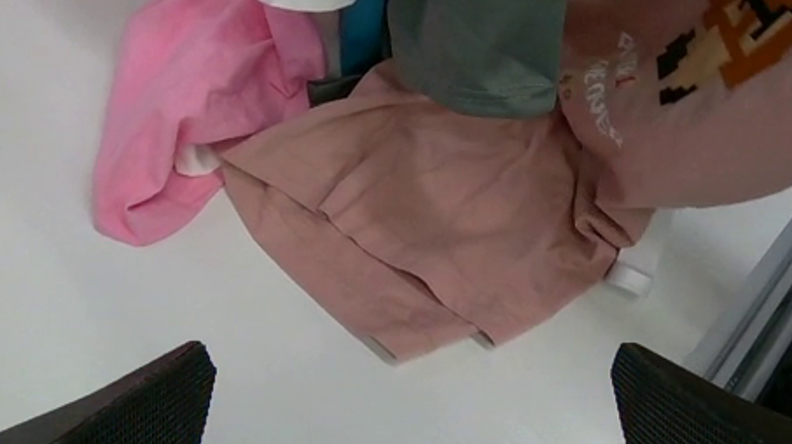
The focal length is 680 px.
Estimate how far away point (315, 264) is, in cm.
45.1
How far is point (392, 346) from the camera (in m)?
0.429
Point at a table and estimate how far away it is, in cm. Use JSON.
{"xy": [0, 252], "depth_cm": 40.7}
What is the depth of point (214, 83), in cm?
43.2
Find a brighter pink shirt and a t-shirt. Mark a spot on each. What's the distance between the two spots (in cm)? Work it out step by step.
Brighter pink shirt: pixel (193, 77), depth ~ 42.9 cm
T-shirt: pixel (446, 217), depth ~ 49.9 cm
Gap in the image plane ~ 18.2 cm
Depth gap = 49.9 - 42.9 = 7.0 cm
Straight-line distance = sqrt(gap in the image plane**2 + depth gap**2) = sqrt(18.2**2 + 7.0**2) = 19.5 cm
